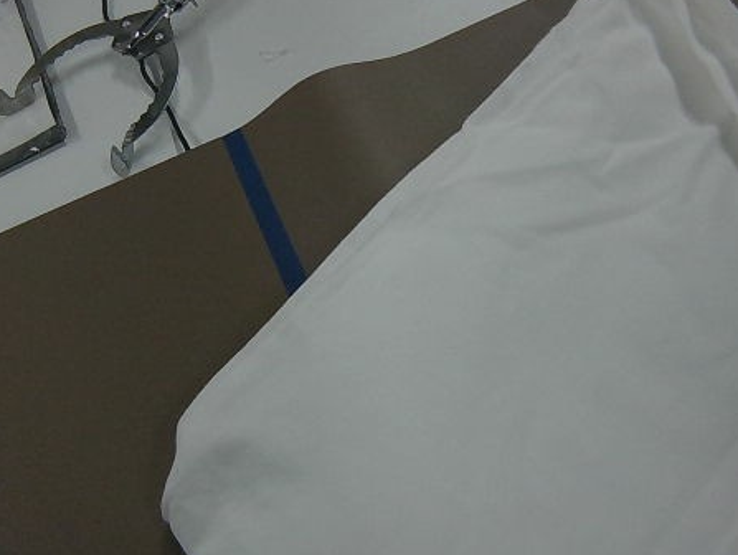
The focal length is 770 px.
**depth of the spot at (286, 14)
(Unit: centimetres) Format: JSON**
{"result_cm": 57.3}

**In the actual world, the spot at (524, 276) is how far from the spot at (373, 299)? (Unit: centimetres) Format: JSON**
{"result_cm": 6.0}

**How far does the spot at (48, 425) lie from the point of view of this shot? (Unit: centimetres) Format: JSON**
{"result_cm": 30.3}

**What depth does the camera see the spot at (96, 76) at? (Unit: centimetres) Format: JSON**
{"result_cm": 57.4}

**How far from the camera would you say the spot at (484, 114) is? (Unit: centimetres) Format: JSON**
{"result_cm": 31.9}

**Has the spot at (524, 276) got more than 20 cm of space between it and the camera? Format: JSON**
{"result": true}

